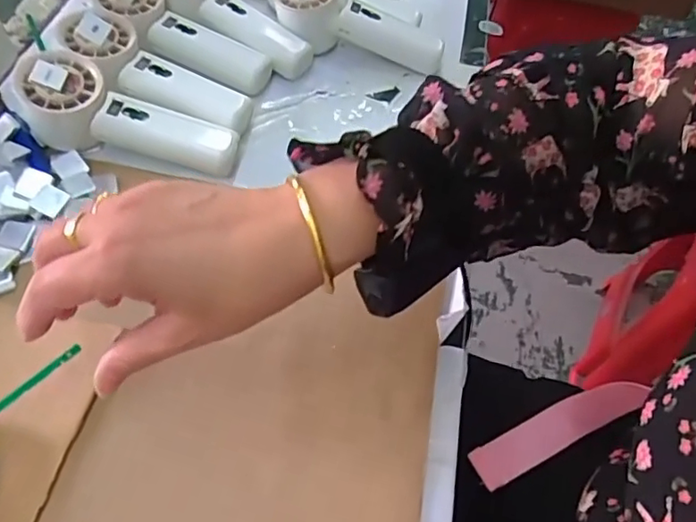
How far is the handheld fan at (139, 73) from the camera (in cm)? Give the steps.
Opposite edges: (57, 18), (242, 134)
Actual size ≈ 17.7 cm
Apparent size = sqrt((242 - 57)^2 + (134 - 18)^2) = 218 px
Focal length ≈ 580 px
Depth = focal length * actual size / apparent size = 580 * 17.7 / 218 = 47.1 cm
